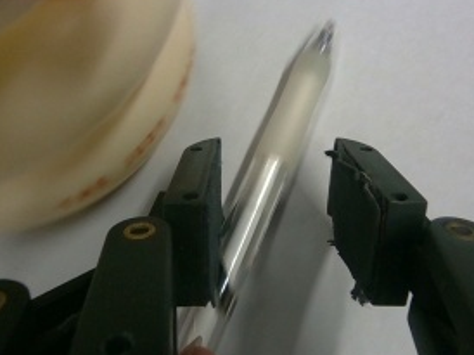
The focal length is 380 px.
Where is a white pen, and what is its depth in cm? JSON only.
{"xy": [265, 174], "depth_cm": 11.2}
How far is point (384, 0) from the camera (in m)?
0.14
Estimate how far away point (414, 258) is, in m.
0.07
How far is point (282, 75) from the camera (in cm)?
12.5
